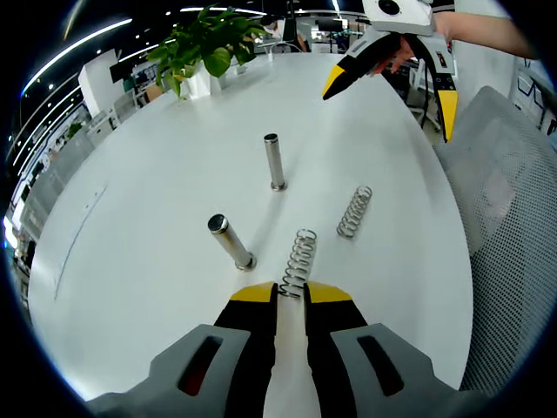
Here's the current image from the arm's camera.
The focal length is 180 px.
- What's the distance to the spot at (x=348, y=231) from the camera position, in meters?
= 0.147
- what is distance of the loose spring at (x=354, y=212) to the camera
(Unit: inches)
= 6.0
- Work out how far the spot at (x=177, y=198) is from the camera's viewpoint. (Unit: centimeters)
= 19.3
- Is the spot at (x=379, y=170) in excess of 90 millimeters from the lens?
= Yes
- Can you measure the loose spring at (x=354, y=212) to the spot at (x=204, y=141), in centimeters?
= 25.1
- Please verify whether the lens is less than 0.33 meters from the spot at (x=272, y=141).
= Yes
